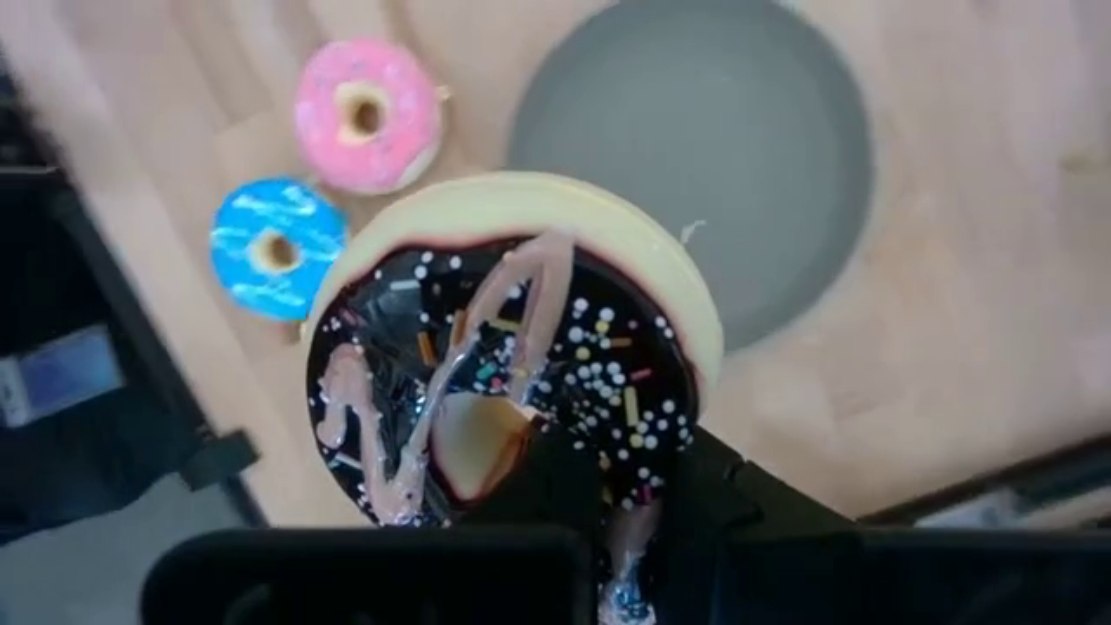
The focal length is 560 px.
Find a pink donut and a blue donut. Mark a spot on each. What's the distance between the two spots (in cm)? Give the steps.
Pink donut: pixel (368, 120), depth ≈ 31.2 cm
Blue donut: pixel (280, 228), depth ≈ 32.2 cm
Difference in the image plane ≈ 8.0 cm
Depth difference = 32.2 - 31.2 = 1.0 cm
Straight-line distance = sqrt(difference in the image plane^2 + depth difference^2) = sqrt(8.0^2 + 1.0^2) = 8.1 cm
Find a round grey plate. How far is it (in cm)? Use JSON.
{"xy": [691, 106], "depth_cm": 31.4}
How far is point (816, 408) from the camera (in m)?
0.352
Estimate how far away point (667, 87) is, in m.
0.313
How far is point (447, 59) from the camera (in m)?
0.320
